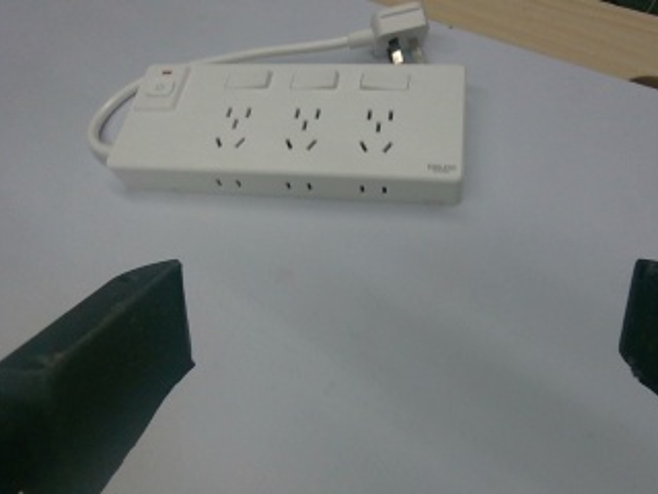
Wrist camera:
> What's the overall length of the power strip? Roughly is fine.
~0.21 metres
